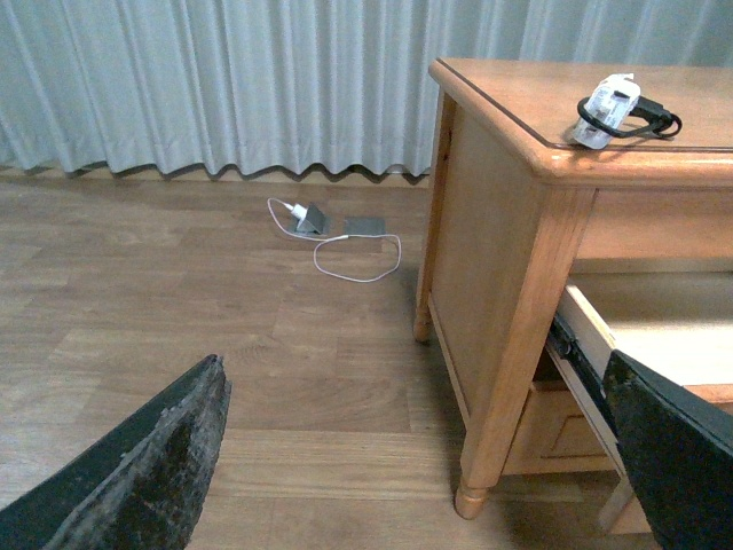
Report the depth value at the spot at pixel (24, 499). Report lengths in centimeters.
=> 6.0 cm
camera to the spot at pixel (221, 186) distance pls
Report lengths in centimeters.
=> 156.3 cm
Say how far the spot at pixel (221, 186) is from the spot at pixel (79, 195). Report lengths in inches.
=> 17.2 in
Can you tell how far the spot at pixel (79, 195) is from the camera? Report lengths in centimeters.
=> 144.0 cm
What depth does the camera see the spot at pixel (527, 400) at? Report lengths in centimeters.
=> 46.8 cm
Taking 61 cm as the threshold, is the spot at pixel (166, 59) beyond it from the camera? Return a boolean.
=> true
